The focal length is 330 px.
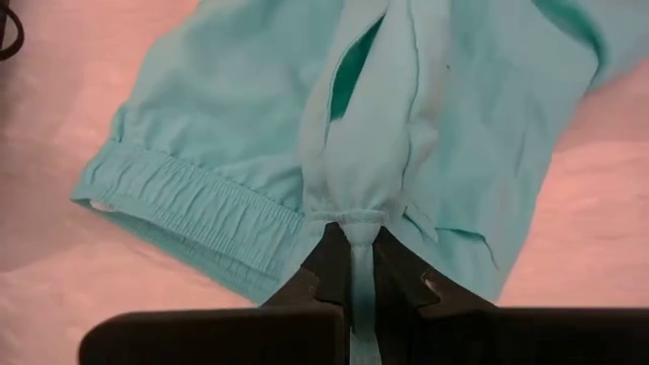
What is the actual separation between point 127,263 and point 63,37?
208 mm

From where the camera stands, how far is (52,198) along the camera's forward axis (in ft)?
0.817

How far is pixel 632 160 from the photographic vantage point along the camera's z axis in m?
0.265

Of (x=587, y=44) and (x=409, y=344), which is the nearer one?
(x=409, y=344)

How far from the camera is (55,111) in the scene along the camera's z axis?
26.6 centimetres

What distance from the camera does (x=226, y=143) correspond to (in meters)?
0.221

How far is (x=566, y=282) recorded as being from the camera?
237mm

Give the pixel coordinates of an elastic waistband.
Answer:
(194, 204)

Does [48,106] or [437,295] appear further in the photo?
[48,106]

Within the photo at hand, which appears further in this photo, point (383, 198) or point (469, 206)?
point (469, 206)

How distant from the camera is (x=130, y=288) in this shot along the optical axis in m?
0.235

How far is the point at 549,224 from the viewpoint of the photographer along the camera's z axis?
0.817ft

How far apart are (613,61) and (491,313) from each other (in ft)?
1.024

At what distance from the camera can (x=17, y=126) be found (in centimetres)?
26.2

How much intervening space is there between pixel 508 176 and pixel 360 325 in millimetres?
189

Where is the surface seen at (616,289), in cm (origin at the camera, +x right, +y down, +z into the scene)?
(21.1, 7.6, 23.8)

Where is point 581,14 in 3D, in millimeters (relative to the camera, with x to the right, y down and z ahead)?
(191, -128, 244)

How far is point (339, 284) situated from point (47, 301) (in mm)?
267
